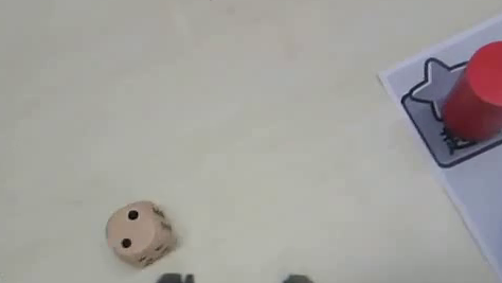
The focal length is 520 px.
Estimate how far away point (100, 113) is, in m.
0.337
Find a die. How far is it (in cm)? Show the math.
Pixel: (141, 236)
Edges: (113, 251), (165, 216)
Span in pixels = √((165 − 113)² + (251 − 216)²) = 63 px
Actual span ≈ 3.4 cm
Distance from the camera = focal length × actual span / span in pixels = 520 × 3.4 / 63 = 28.1 cm
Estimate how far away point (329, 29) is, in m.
0.323
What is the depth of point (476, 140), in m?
0.293
